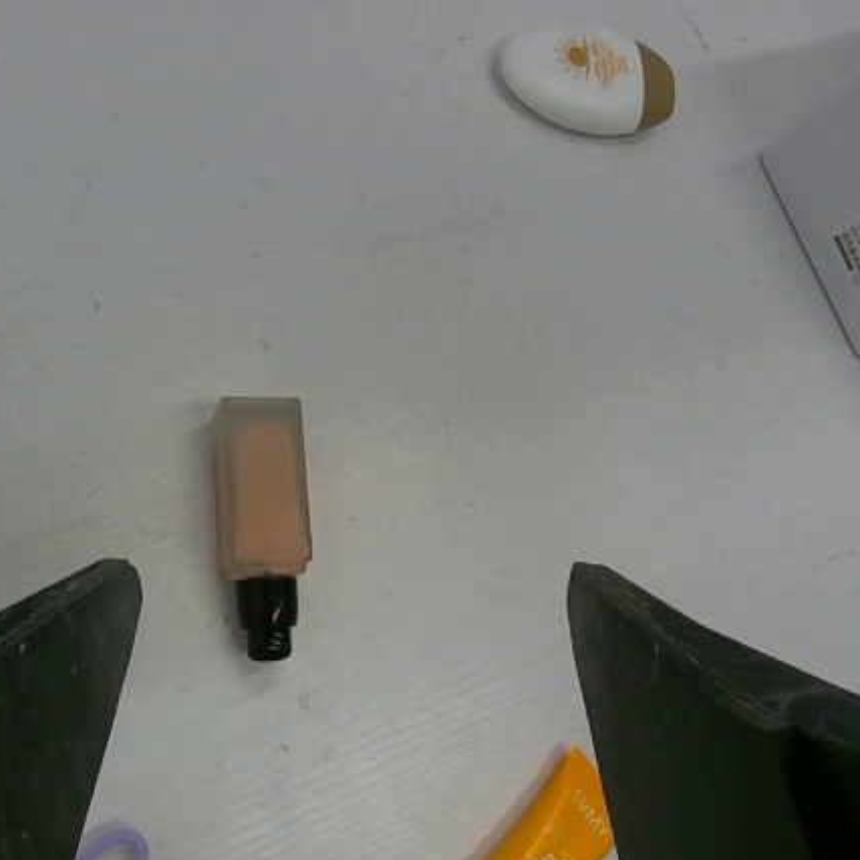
Which is horizontally closer to the right edge of the image, the white oval compact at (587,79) or the square foundation bottle at (260,474)?
=> the white oval compact
If a tool sits on the right side of the white oval compact in the camera's view and pushes it sideways, will the white oval compact move away from the gripper?
=> no
The square foundation bottle at (260,474) would fall on which page of a book spread, left or right, if the image is printed as-is?
=> left
